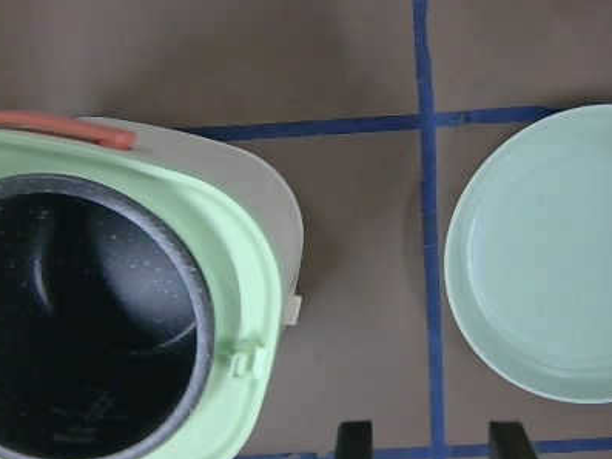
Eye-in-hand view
Depth estimate for pixel (82, 241), please.
449 mm.
Determine the distance from pixel (256, 87) to pixel (82, 241).
145 mm.
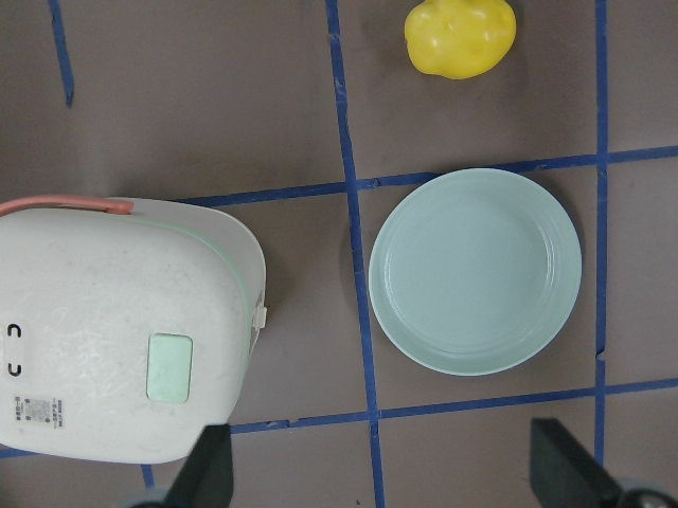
Depth estimate for pixel (386, 119), please.
455 mm.
Determine the distance from pixel (119, 39) to pixel (295, 406).
391 mm.
